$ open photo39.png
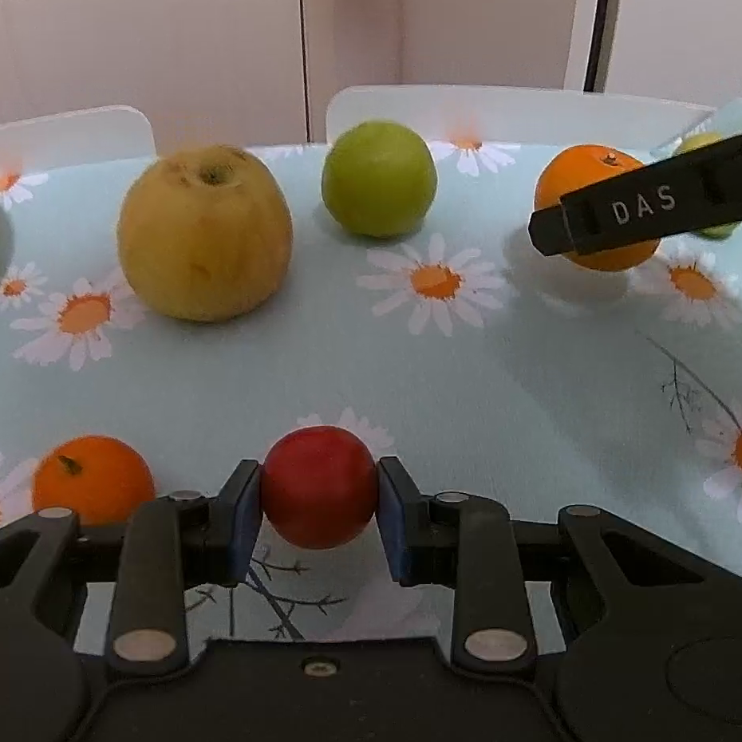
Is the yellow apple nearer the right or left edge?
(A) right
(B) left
B
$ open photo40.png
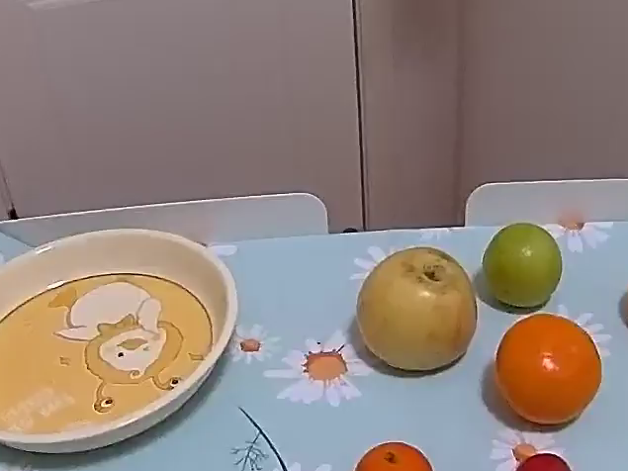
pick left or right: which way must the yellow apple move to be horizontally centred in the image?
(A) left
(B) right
A
